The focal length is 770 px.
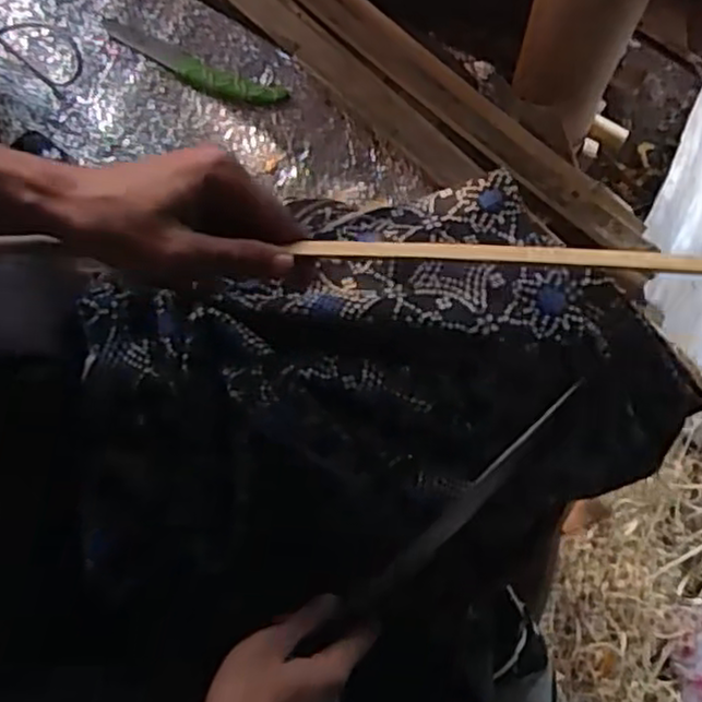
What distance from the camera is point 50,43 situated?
698 mm

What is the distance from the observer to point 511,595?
65.8 cm

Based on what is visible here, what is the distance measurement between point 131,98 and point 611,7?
420mm

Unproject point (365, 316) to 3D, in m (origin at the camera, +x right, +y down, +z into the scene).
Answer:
(0.010, -0.021, 0.457)

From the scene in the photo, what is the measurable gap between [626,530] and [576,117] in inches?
26.36

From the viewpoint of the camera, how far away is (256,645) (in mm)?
454

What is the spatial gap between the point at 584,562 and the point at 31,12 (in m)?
0.90

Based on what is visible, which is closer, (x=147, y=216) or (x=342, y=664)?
(x=147, y=216)

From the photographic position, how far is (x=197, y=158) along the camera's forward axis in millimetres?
378

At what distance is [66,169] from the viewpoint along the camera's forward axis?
377 millimetres

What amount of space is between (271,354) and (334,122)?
30.4cm

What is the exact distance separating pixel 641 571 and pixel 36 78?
3.105 ft

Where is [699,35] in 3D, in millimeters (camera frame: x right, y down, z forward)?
(289, -262, 597)

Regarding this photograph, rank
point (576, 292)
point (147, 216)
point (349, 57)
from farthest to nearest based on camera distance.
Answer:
1. point (349, 57)
2. point (576, 292)
3. point (147, 216)

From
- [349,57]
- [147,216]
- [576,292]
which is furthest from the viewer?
[349,57]

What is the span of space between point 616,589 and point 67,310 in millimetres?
835

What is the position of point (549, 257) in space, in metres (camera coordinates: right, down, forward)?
(0.100, -0.047, 0.372)

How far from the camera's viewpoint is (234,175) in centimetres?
38.2

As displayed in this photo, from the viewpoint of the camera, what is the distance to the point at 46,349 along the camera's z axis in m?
0.48

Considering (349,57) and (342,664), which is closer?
(342,664)

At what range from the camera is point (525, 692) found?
2.306ft

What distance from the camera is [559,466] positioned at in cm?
47.5

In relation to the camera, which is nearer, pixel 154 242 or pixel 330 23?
pixel 154 242
